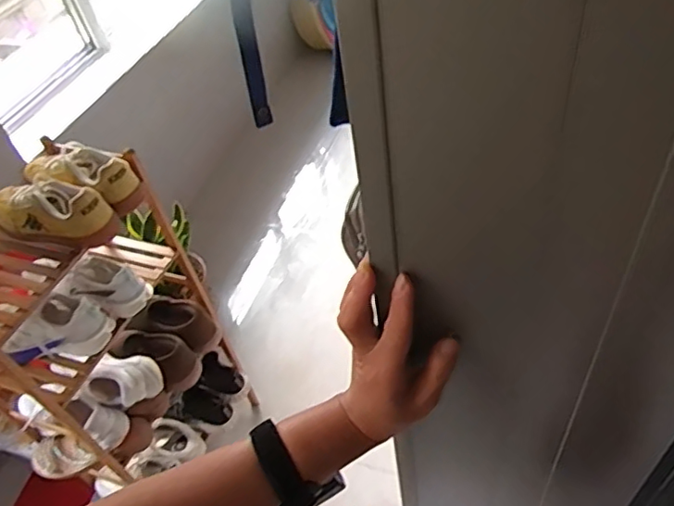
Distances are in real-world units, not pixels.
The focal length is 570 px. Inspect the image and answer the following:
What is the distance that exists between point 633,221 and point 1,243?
1.018 meters

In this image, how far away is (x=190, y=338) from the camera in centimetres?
125.9

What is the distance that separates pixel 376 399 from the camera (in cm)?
41.6

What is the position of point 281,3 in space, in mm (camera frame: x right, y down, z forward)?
(-184, -841, 1920)

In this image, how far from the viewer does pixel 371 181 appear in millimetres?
321

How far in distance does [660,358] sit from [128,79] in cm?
185.7

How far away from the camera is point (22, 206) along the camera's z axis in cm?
94.6

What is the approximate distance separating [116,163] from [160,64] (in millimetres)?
1181

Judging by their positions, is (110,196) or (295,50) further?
(295,50)

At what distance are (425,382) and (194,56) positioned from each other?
1.934 meters

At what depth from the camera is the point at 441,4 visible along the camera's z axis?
0.238 meters

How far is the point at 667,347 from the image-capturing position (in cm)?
52.6

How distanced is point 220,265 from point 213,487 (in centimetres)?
187.0

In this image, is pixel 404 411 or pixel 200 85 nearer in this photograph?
pixel 404 411

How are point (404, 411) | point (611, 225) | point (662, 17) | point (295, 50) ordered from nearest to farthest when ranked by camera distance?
point (662, 17) < point (611, 225) < point (404, 411) < point (295, 50)

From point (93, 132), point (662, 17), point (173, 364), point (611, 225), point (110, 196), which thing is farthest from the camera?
point (93, 132)

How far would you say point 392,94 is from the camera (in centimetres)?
27.0

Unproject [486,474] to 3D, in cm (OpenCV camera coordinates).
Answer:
(16.3, 24.1, 60.6)

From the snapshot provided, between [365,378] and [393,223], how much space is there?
0.136 metres

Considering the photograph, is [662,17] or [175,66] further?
[175,66]

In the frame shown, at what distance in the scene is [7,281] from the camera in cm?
99.5

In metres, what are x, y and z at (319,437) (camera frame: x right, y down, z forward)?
(-0.013, 0.147, 0.452)

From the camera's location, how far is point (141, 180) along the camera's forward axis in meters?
1.022
